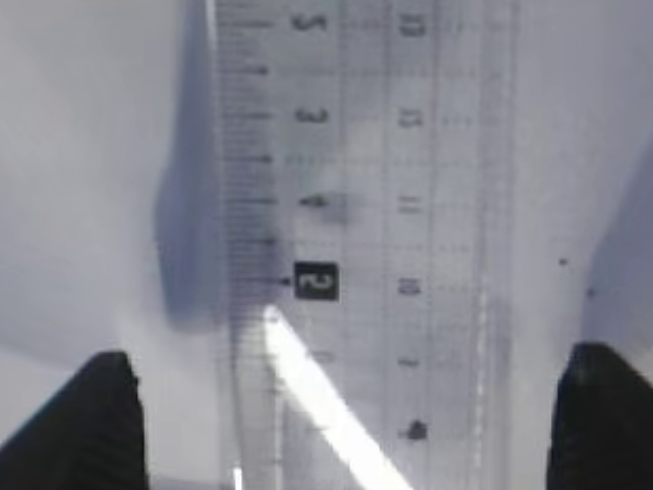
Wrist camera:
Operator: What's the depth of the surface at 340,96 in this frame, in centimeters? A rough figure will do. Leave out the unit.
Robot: 11
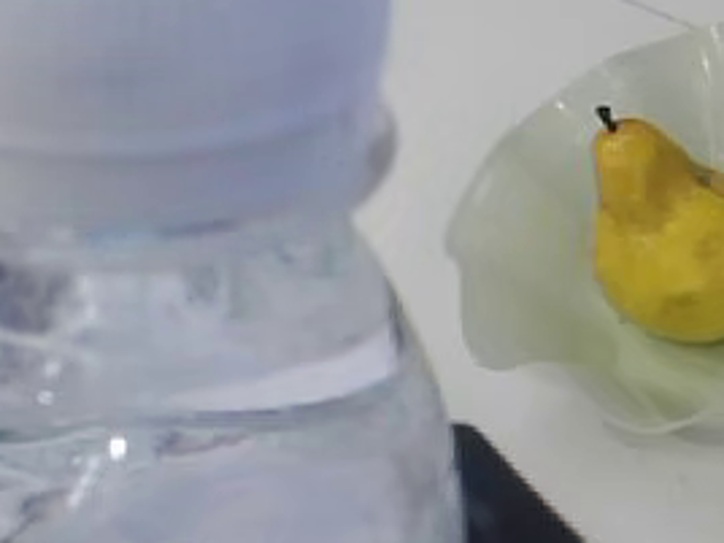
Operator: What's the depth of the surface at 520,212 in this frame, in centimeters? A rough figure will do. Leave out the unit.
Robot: 60
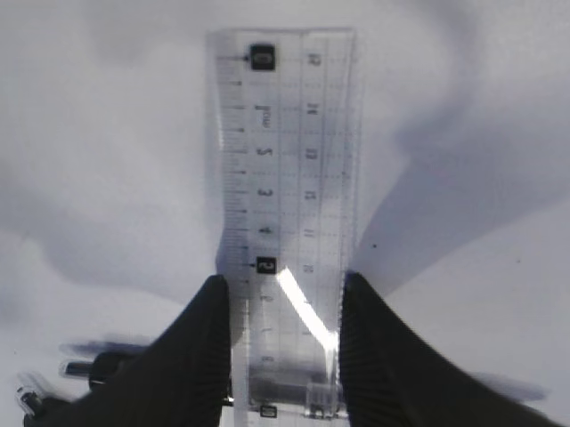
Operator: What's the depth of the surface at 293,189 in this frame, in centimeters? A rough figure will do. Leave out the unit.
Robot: 10
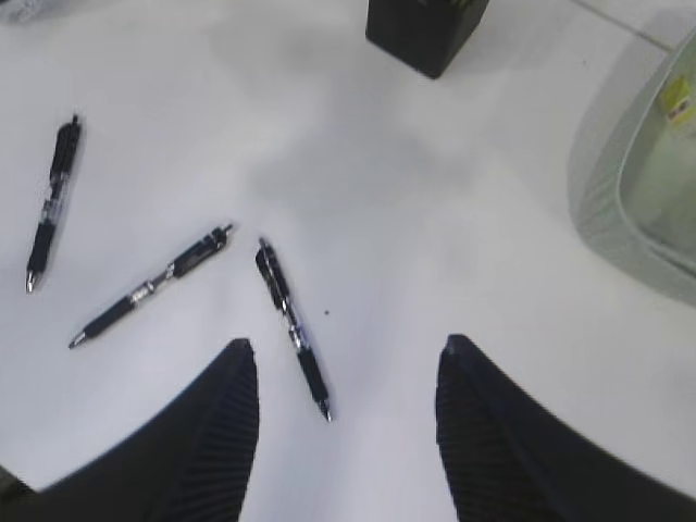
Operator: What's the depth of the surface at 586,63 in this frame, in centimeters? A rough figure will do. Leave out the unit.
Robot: 46
